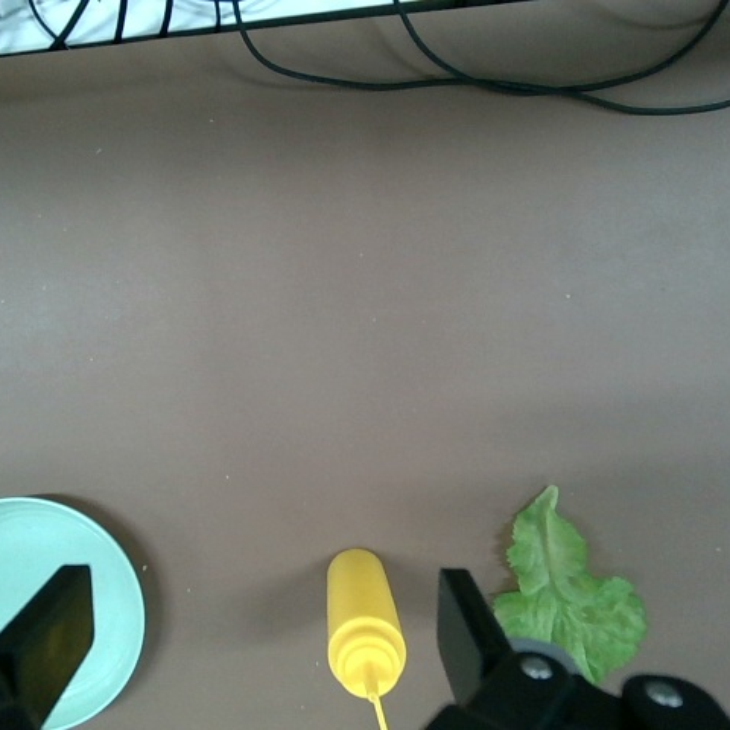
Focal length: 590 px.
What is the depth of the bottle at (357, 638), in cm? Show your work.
Real size ≈ 4.7 cm
Edges: (327, 638), (403, 638)
Size in the image = 403 - 327 = 76 px
Distance = focal length * real size / size in the image = 590 * 4.7 / 76 = 36.5 cm
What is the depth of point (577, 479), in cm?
48.5
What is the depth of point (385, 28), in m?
0.476
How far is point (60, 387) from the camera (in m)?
0.495
